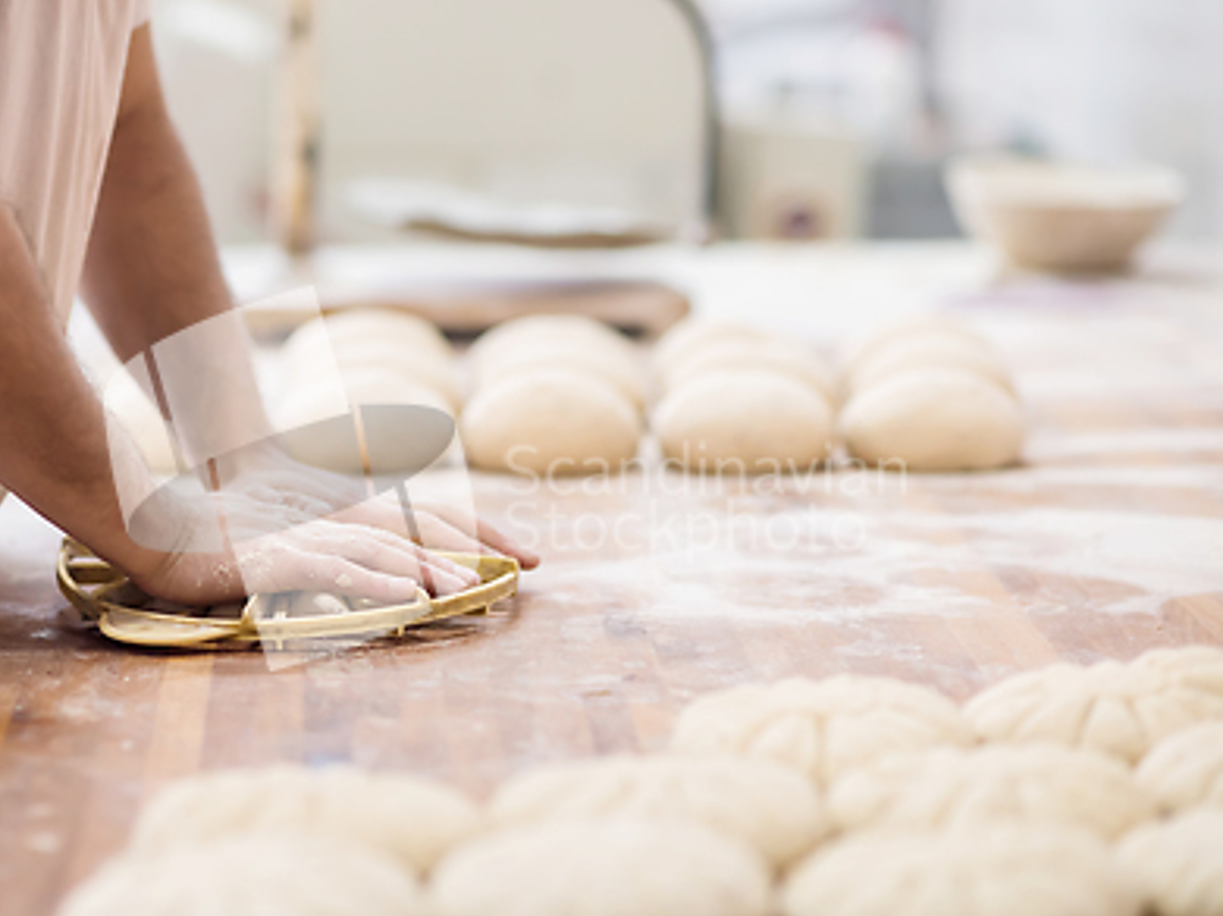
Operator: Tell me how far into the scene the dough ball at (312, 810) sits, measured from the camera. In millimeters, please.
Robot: That's 839 mm.
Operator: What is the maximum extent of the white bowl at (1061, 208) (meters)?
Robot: Around 0.201 m, longest side.
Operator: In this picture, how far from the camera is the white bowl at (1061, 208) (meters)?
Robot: 2.132 m.
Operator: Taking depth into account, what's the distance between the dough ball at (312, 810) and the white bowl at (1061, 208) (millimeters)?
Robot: Straight line: 1473 mm.
